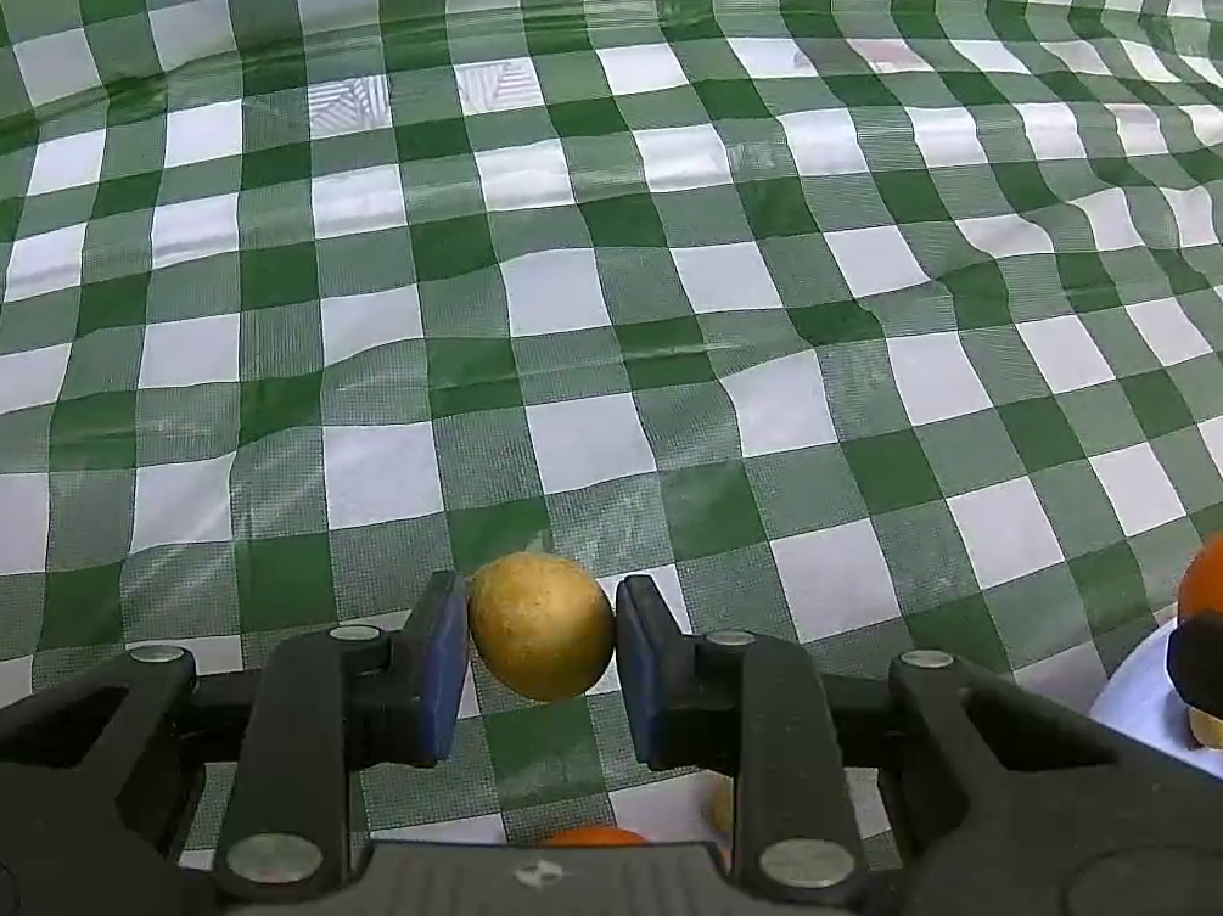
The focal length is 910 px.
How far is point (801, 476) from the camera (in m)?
0.261
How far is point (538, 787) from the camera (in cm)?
21.1
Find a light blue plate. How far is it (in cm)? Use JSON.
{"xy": [1134, 703], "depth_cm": 20.2}
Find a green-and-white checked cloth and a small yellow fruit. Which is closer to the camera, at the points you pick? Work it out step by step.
Green-and-white checked cloth: at (837, 100), depth ≈ 35.5 cm
Small yellow fruit: at (540, 616), depth ≈ 13.4 cm
Comparison: 13.4 < 35.5
Closer to the camera: small yellow fruit
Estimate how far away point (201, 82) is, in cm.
34.7
